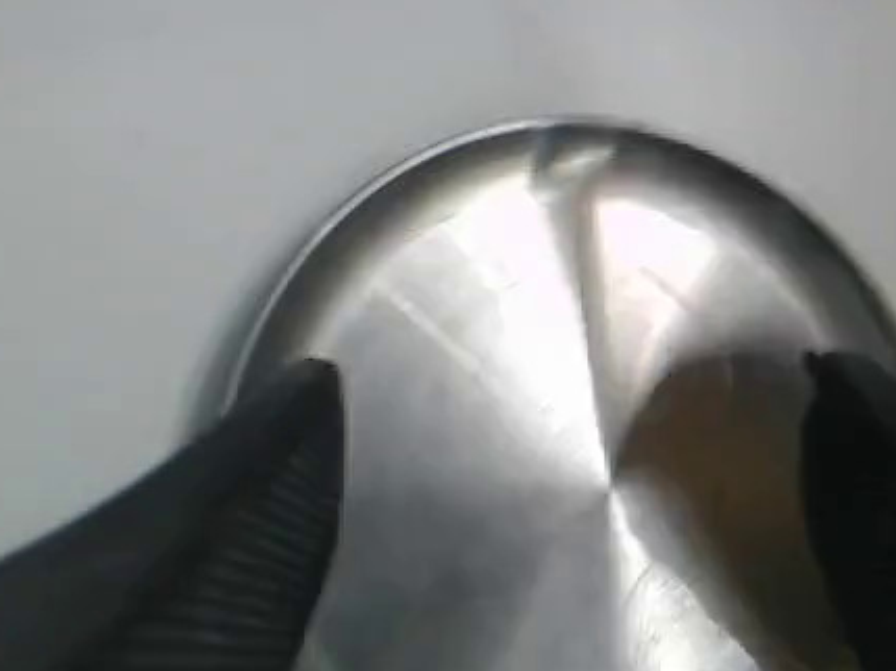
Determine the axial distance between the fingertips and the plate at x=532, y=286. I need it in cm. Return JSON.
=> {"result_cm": 22}
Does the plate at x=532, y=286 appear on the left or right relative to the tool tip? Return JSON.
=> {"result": "left"}
